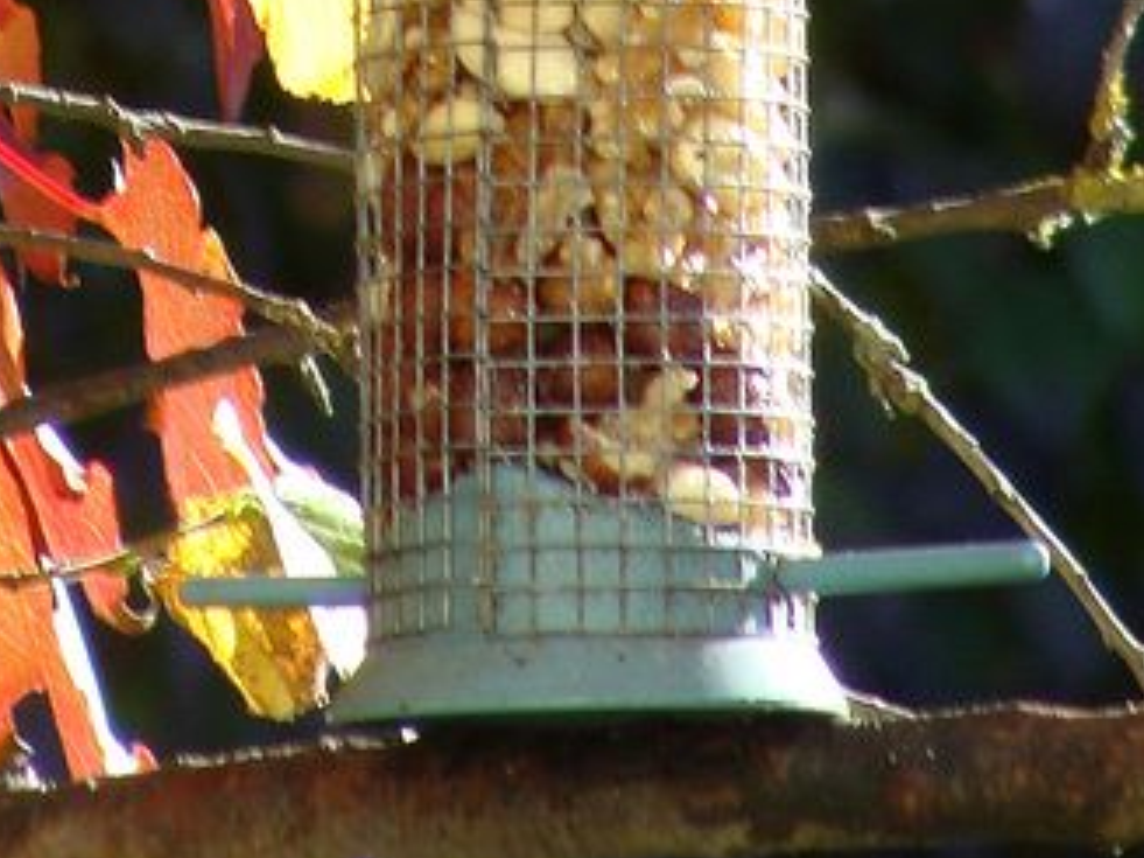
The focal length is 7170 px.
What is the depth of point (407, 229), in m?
1.02
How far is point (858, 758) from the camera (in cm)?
84.7
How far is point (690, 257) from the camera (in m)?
1.00
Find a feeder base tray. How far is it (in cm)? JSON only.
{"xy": [575, 611], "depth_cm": 95.9}
